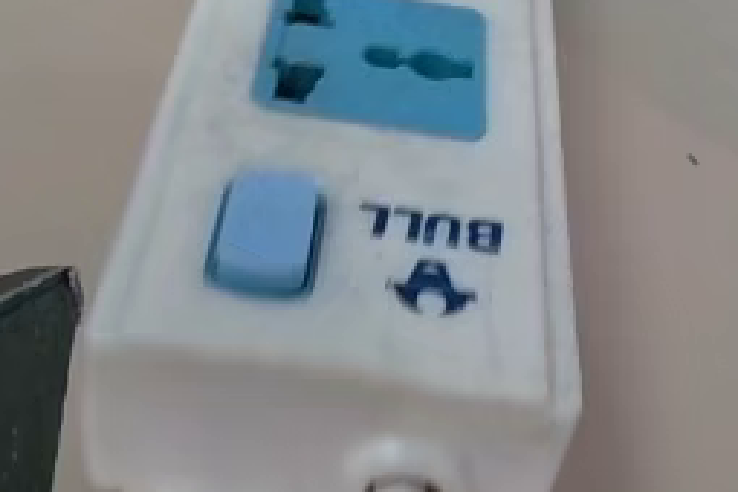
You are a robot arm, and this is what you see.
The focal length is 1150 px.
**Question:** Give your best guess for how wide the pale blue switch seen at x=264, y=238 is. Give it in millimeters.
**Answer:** I'd estimate 12 mm.

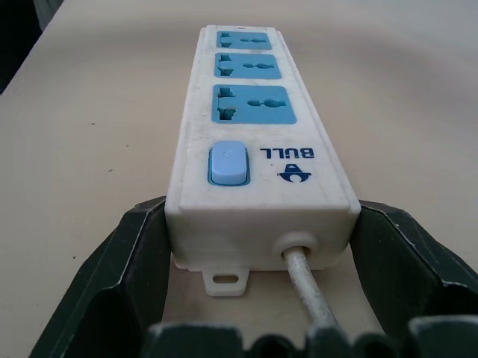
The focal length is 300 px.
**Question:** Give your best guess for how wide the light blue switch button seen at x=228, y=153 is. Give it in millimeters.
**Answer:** I'd estimate 11 mm.

